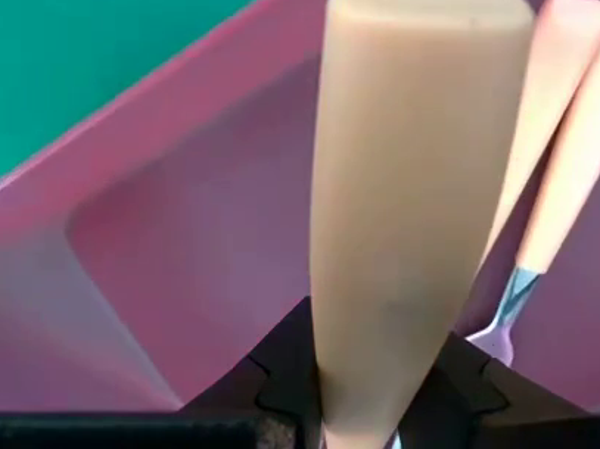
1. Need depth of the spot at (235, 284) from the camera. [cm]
19.3
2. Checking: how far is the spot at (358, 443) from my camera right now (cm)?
8.5
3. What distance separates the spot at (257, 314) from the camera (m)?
0.194
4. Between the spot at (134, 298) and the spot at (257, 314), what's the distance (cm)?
5.3
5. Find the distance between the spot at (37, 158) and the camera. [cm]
18.7
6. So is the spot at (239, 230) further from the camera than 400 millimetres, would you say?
nope
